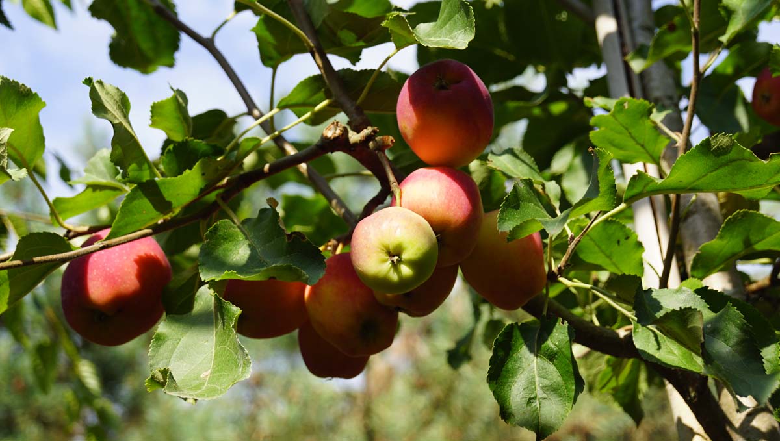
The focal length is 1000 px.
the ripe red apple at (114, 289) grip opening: 6 cm
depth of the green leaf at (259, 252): 54 cm
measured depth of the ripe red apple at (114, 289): 59 cm
